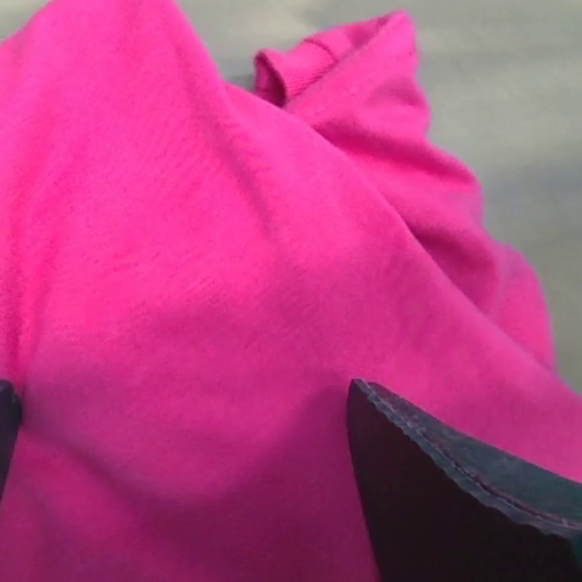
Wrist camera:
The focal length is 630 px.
- pixel of the cloth: (170,253)
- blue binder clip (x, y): Blue binder clip not visible.
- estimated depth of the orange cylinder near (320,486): Not in this picture.
